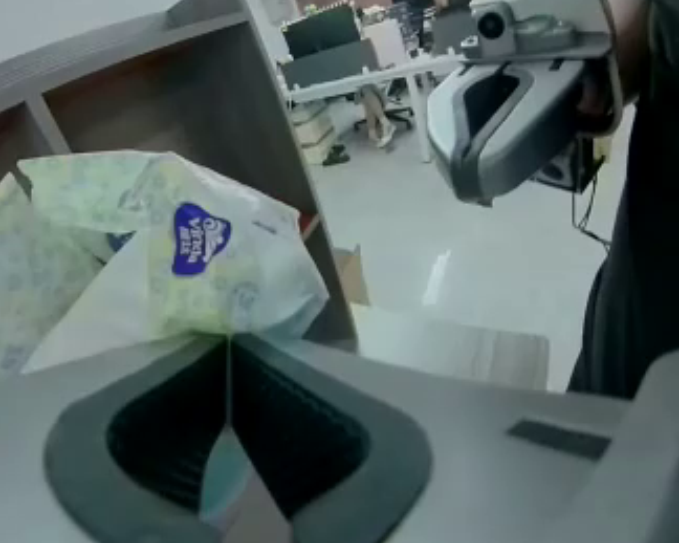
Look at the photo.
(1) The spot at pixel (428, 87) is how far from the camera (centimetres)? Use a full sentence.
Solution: The depth at the spot at pixel (428, 87) is 285 centimetres.
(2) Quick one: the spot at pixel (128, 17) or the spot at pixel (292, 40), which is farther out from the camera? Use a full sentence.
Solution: Of the spot at pixel (292, 40) and the spot at pixel (128, 17), the more remote from the camera is the spot at pixel (292, 40).
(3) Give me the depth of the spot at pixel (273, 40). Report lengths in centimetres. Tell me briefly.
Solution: The spot at pixel (273, 40) sits 379 centimetres from the camera.
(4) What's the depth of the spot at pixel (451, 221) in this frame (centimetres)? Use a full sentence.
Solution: The spot at pixel (451, 221) lies at roughly 209 centimetres from the camera.
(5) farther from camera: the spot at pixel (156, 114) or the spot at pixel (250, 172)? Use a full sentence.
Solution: Of the spot at pixel (156, 114) and the spot at pixel (250, 172), the more distant from the viewpoint is the spot at pixel (250, 172).
